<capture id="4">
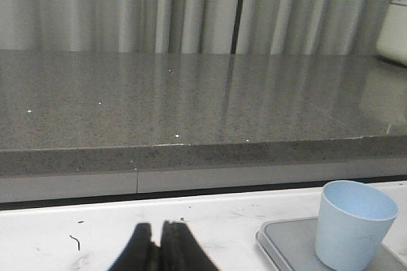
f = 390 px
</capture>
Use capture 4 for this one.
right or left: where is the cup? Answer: Right.
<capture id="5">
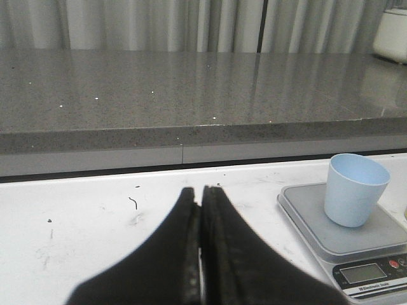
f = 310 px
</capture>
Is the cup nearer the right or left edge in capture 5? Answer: Right.
